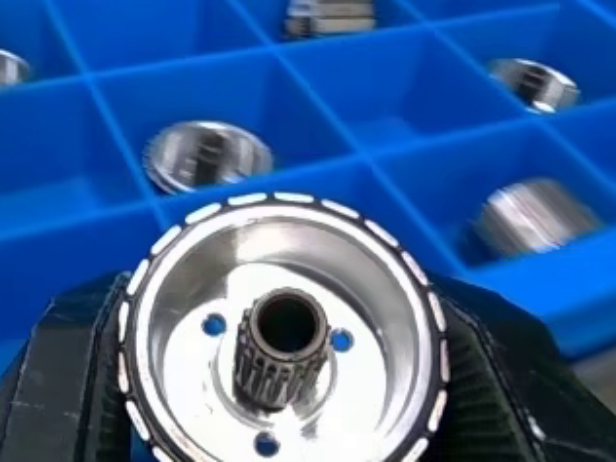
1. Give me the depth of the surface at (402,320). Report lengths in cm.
8.7 cm
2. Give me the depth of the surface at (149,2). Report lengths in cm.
23.3 cm
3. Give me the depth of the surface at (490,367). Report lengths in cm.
7.9 cm
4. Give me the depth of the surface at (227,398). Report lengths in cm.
8.2 cm
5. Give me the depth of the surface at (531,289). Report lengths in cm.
14.4 cm
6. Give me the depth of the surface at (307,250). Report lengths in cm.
9.1 cm
